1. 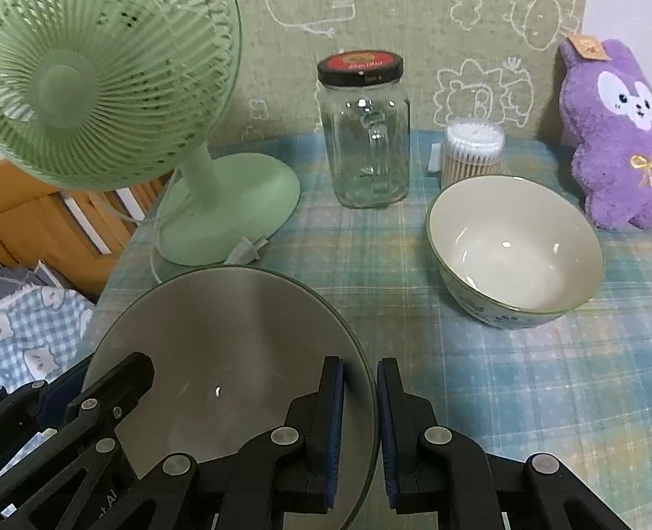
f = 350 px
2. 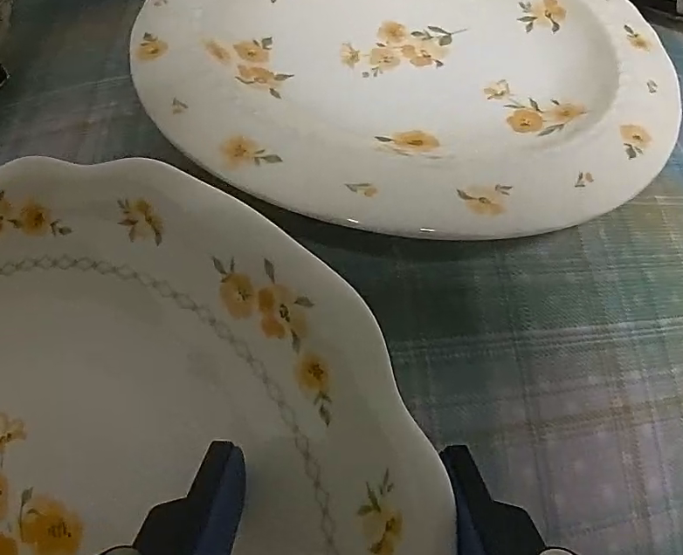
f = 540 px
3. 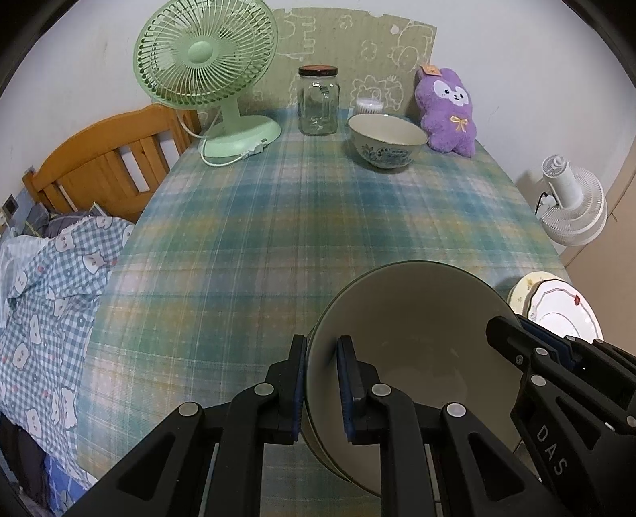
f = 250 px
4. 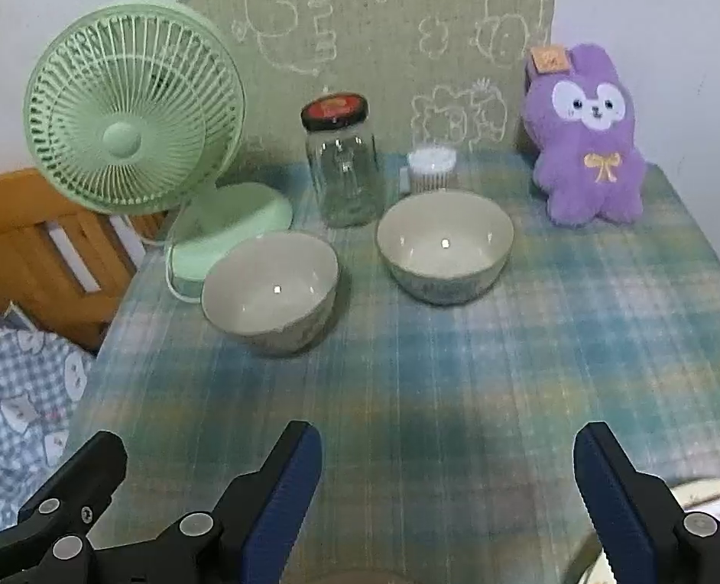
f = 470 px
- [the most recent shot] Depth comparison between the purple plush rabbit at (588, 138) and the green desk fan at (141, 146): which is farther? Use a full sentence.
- Ranking the purple plush rabbit at (588, 138) and the green desk fan at (141, 146) by depth, the farther comes out as the purple plush rabbit.
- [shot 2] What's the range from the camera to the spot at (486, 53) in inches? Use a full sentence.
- The range from the camera to the spot at (486, 53) is 8.1 inches.
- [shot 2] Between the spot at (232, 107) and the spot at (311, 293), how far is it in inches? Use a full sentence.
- The actual distance between the spot at (311, 293) and the spot at (232, 107) is close to 2.7 inches.
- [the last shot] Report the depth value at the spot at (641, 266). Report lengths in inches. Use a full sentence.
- Along the camera's viewing axis, the spot at (641, 266) is 17.1 inches out.
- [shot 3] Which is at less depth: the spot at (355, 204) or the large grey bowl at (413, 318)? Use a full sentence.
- Of the spot at (355, 204) and the large grey bowl at (413, 318), nearest the camera position is the large grey bowl at (413, 318).
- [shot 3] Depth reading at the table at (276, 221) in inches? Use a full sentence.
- Relative to the camera, the table at (276, 221) sits at a depth of 11.7 inches.
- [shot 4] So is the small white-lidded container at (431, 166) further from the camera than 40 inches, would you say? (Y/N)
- N
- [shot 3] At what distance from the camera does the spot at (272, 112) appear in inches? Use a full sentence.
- The z-distance from the camera to the spot at (272, 112) is 20.2 inches.
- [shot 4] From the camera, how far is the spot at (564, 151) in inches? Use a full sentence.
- From where the picture was taken, the spot at (564, 151) is about 18.2 inches away.
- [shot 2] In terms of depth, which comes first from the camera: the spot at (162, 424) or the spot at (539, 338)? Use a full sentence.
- Comparing the spot at (162, 424) and the spot at (539, 338), the smaller distance from the camera belongs to the spot at (162, 424).
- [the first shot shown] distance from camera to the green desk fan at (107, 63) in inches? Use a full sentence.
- The green desk fan at (107, 63) has a depth from the camera of 5.4 inches.
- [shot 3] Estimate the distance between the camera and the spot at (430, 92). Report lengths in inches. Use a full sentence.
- The estimated depth of the spot at (430, 92) from the camera is 15.4 inches.
